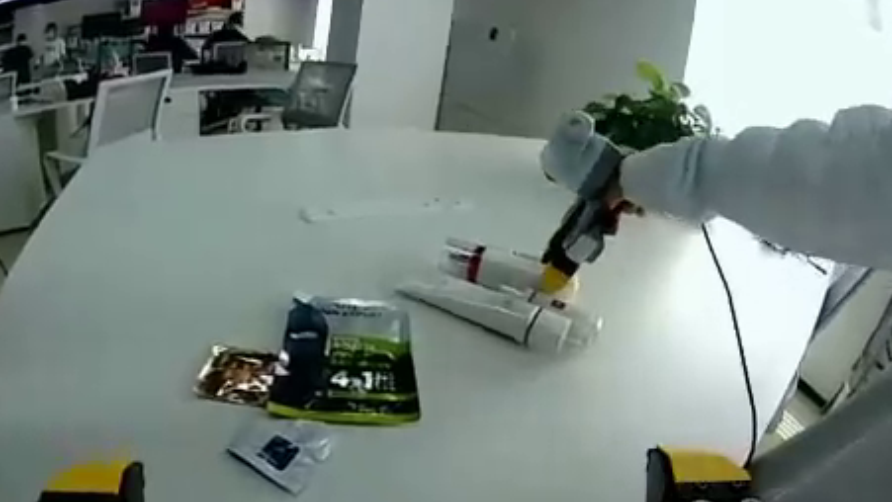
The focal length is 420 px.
1. Is there more horizontal room between the potted plant and the right edge of the photo than between it and the left edge?
[A] yes [B] no
[B]
2. If the green packet at (345, 364) and the potted plant swapped places, would the green packet at (345, 364) end up farther from the camera than it is now?
[A] yes [B] no
[A]
3. After swapping the green packet at (345, 364) with the potted plant, is the green packet at (345, 364) on the right or left side of the potted plant, as seen by the camera?
[A] left [B] right
[B]
